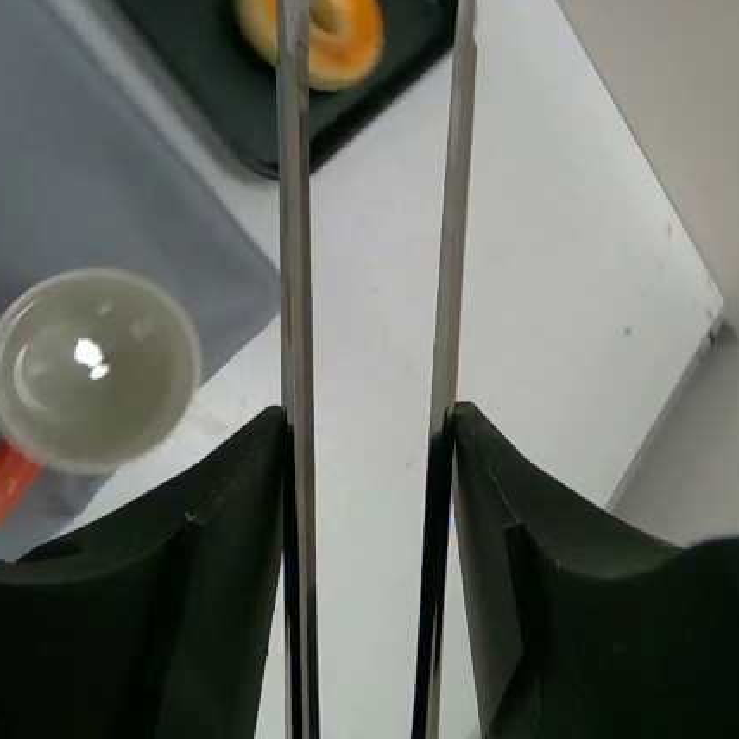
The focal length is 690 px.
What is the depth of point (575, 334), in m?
0.576
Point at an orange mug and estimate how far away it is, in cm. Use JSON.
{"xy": [90, 366], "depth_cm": 30.1}
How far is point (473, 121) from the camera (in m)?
0.530
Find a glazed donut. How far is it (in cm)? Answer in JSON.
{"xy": [347, 26], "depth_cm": 42.6}
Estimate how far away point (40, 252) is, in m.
0.352
